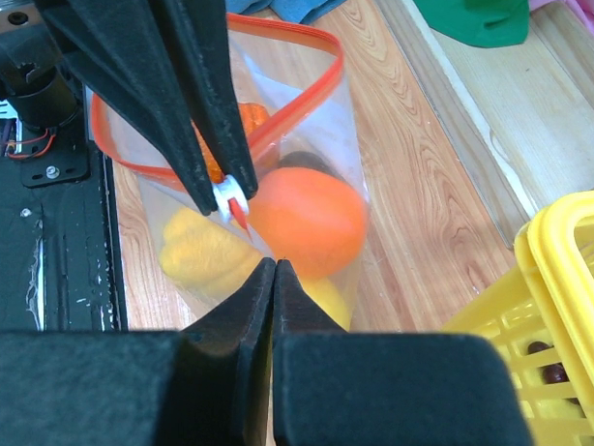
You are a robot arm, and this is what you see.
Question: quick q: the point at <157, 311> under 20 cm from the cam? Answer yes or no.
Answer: No

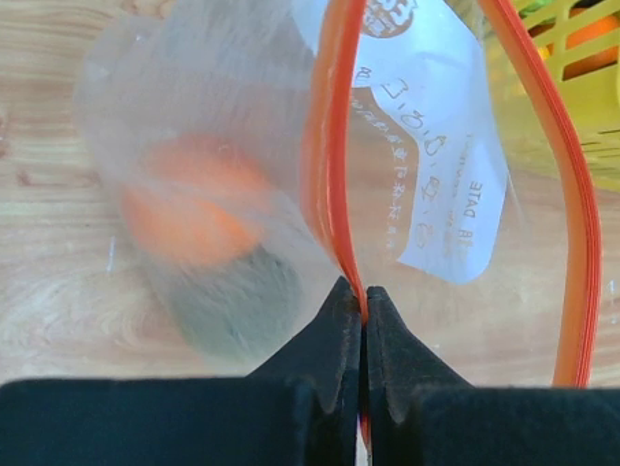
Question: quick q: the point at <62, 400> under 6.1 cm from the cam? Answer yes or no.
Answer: Yes

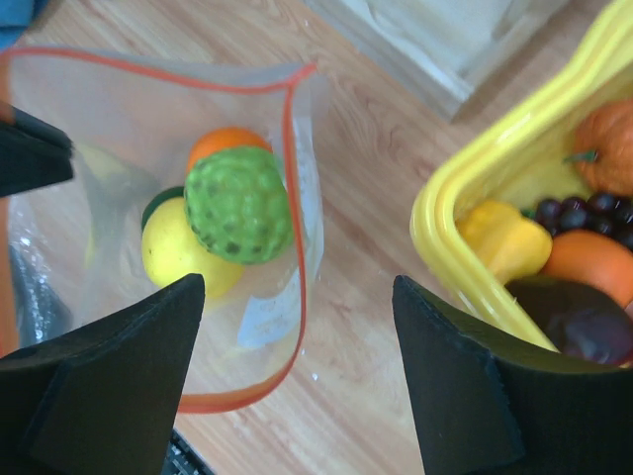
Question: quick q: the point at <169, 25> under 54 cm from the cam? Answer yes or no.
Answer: Yes

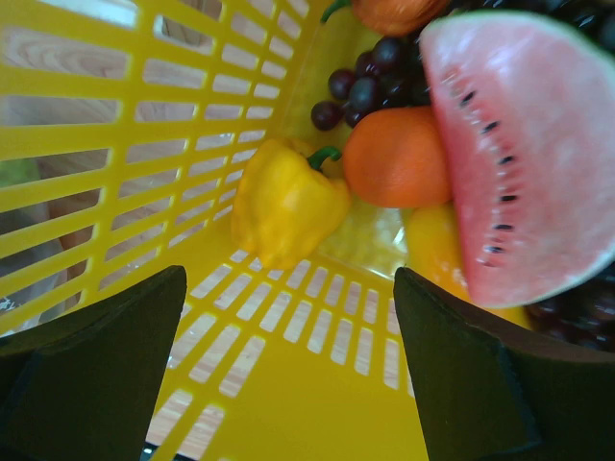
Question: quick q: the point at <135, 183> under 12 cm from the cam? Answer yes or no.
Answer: No

